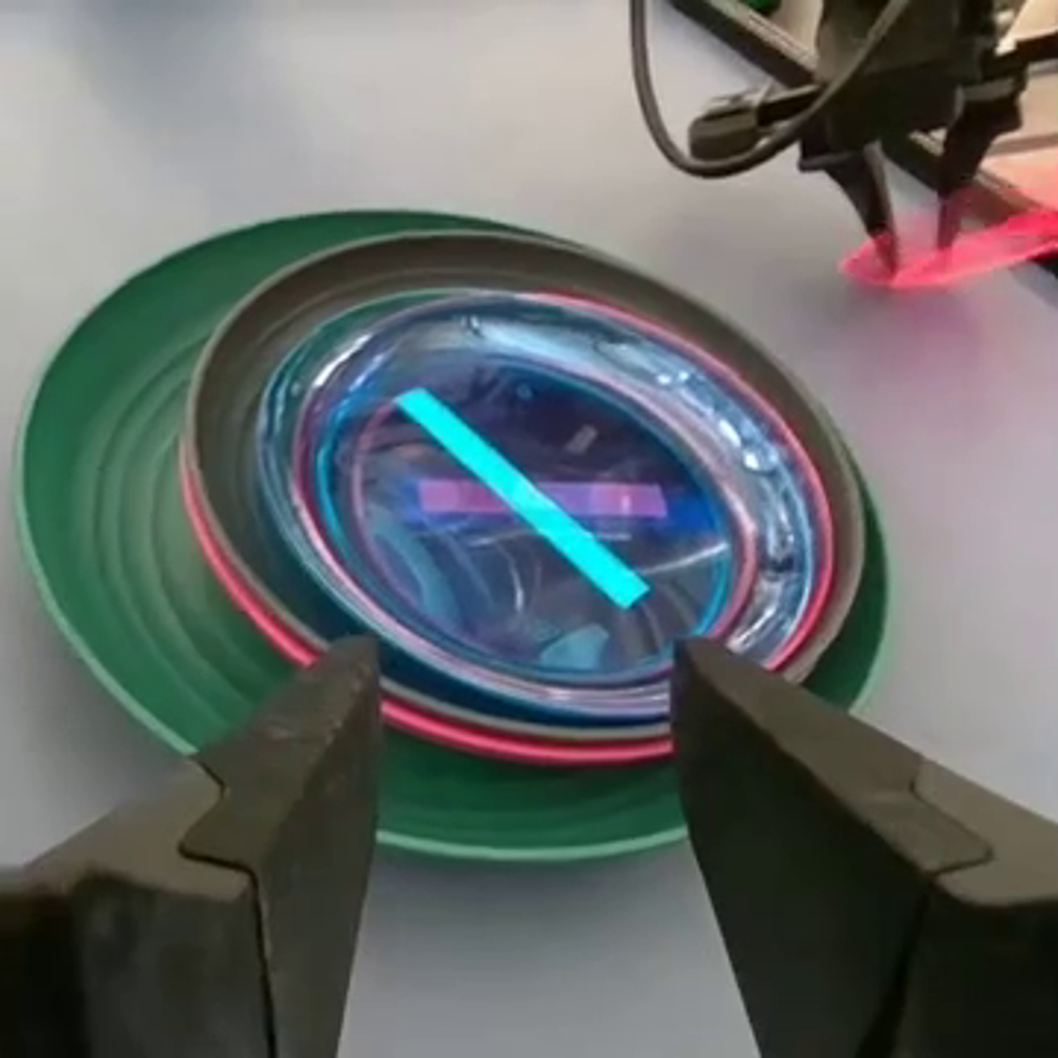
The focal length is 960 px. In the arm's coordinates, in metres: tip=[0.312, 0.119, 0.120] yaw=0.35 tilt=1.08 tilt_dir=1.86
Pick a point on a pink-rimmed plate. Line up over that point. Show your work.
Pink-rimmed plate: pixel (274, 612)
Going straight down, the gripper lands at: (423, 1029)
Error right in the picture ~ -0.042 m
Error up in the picture ~ 0.080 m
Picture right, in the arm's axes = (cos(yaw), sin(yaw)) = (cos(0.35), sin(0.35)) = (0.939, 0.343)
Picture up, in the arm's axes = (-sin(yaw), cos(yaw)) = (-0.343, 0.939)
Move = error right * picture right + error up * picture up = -0.042 * (0.939, 0.343) + 0.080 * (-0.343, 0.939) = (-0.067, 0.061) m
Target = tip + move = (0.312, 0.119) + (-0.067, 0.061) = (0.245, 0.180) m
Length of the move = sqrt((-0.067)**2 + 0.061**2) = 0.091 m
Lined up already (within 0.02 m)? 0.091 >= 0.02, so no
